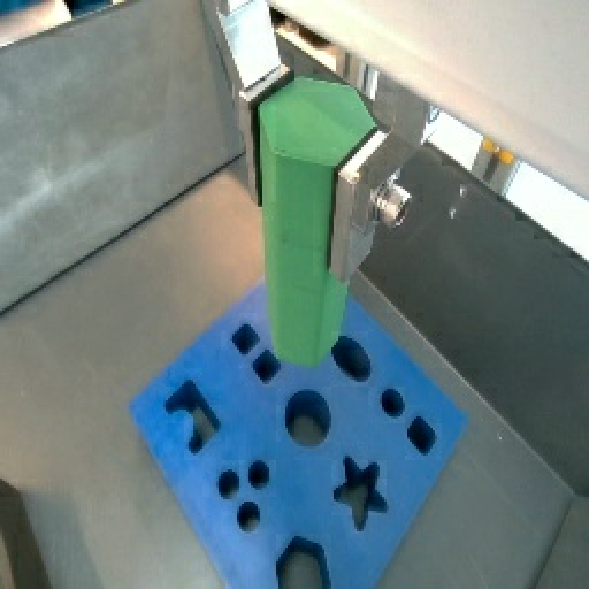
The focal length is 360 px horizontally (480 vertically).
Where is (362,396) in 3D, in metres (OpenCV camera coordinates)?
(0.073, 0.075, 0.351)

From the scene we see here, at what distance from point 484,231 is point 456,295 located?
0.068 m

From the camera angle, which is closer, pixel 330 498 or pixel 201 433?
pixel 330 498

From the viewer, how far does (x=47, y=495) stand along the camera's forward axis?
1.140 feet

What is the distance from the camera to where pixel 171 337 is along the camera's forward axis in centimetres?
43.3

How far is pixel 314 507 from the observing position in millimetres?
304

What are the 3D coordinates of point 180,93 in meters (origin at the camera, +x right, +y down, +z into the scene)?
(-0.149, -0.210, 0.496)

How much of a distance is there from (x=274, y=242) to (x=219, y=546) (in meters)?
0.230

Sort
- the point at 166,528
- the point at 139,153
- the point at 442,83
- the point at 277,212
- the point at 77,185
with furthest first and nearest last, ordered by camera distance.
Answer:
1. the point at 139,153
2. the point at 77,185
3. the point at 166,528
4. the point at 277,212
5. the point at 442,83

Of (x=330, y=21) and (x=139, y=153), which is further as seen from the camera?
(x=139, y=153)

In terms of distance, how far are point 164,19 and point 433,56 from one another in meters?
0.470

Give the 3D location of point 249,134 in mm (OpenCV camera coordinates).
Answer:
(-14, -45, 134)

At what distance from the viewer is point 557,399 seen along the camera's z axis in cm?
34.8

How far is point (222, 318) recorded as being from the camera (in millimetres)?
387

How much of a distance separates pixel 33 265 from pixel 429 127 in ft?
1.662

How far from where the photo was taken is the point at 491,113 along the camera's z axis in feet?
0.231

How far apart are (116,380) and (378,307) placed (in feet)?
1.061

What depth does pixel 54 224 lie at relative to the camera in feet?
1.487

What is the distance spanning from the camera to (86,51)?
1.333 ft

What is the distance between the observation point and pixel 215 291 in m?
0.467

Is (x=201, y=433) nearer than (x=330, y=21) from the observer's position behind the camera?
No

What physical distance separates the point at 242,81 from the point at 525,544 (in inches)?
15.85

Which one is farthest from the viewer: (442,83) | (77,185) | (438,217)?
(77,185)
